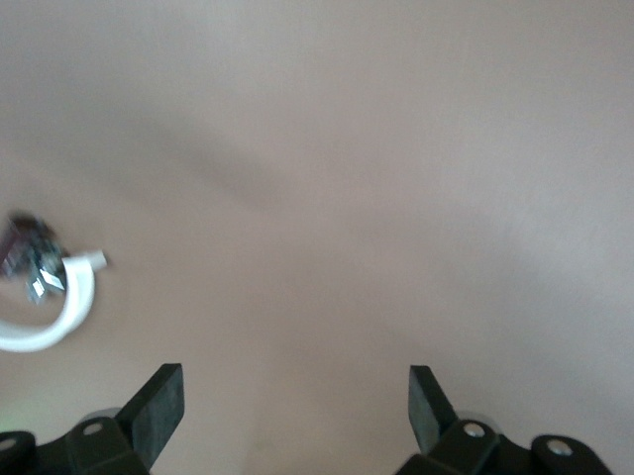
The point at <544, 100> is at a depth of 0.313 m.
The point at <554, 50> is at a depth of 0.302 m.
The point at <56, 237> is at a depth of 0.378 m.
